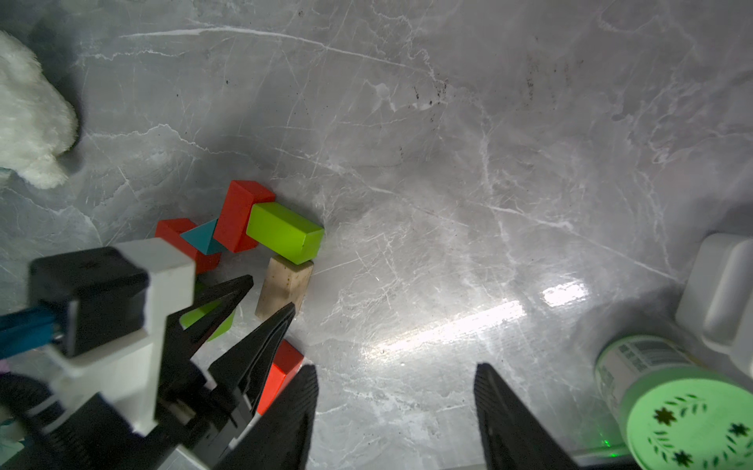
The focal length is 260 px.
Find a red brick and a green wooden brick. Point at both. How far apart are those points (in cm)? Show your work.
Red brick: pixel (247, 193), depth ≈ 24.2 cm
Green wooden brick: pixel (291, 235), depth ≈ 23.1 cm
Difference in the image plane ≈ 5.8 cm
Depth difference = 24.2 - 23.1 = 1.1 cm
Straight-line distance = sqrt(difference in the image plane^2 + depth difference^2) = sqrt(5.8^2 + 1.1^2) = 5.9 cm
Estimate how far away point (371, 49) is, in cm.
22.1
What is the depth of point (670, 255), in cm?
17.7
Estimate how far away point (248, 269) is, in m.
0.290
